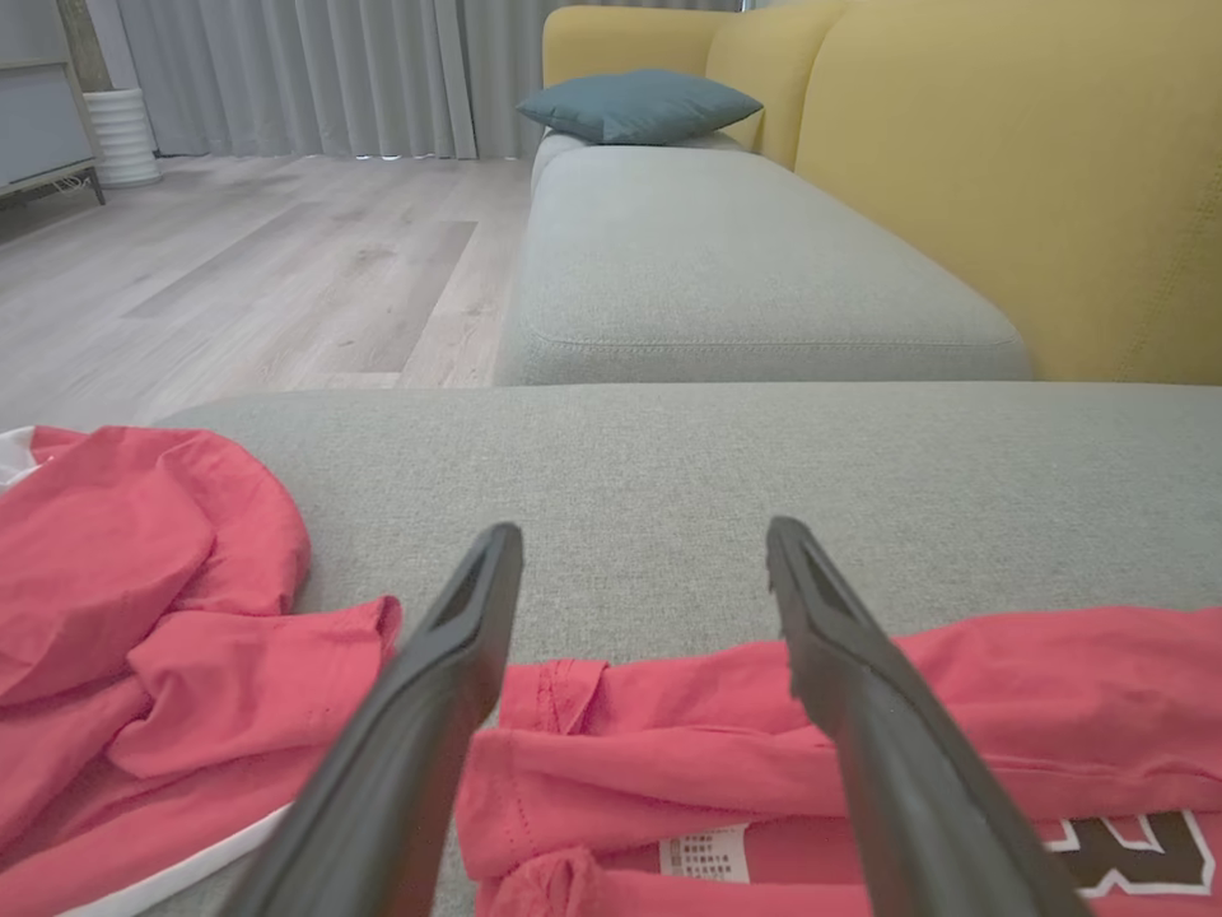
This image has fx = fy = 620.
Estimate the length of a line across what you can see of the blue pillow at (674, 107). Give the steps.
True size ≈ 66.0 cm
Opposite edges: (517, 107), (763, 107)
Apparent size = 763 − 517 = 246 px
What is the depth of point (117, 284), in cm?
160.4
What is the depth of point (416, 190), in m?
2.634
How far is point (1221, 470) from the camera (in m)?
0.349
